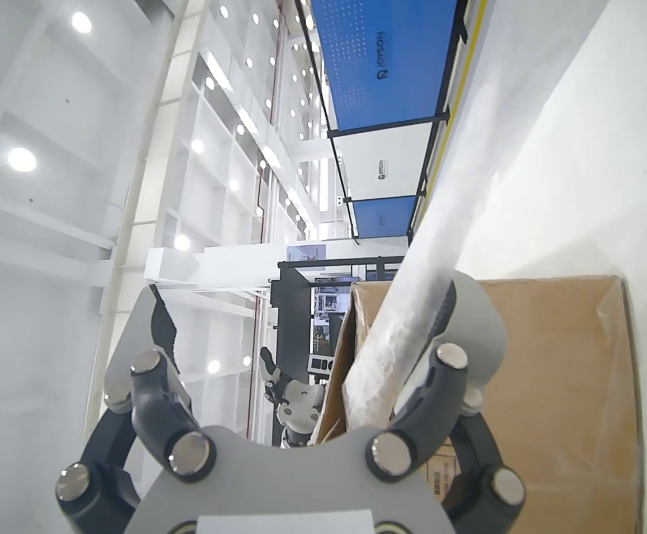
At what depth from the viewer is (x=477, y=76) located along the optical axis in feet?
4.317

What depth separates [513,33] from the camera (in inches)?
37.92

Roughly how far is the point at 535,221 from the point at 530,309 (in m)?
0.116

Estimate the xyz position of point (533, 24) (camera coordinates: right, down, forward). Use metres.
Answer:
(0.732, -0.836, 0.847)

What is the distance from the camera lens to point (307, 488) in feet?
0.181

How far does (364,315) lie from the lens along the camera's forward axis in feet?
0.570

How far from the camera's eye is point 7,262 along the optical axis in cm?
210.1

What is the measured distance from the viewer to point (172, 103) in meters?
3.522

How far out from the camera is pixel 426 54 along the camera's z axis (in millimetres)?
1486

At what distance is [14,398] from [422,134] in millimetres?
4254

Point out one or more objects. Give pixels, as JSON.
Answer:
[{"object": "pale strip", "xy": [434, 253]}]

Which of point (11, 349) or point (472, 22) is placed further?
point (11, 349)

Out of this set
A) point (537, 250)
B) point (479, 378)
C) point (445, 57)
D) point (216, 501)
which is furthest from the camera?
point (445, 57)

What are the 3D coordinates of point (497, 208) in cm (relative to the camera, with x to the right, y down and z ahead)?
(19.4, -6.3, 30.5)

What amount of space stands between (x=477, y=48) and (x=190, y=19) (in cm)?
467.1

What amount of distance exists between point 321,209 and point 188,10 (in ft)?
14.612

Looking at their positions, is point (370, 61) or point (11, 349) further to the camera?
point (11, 349)

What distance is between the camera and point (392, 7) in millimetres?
1293
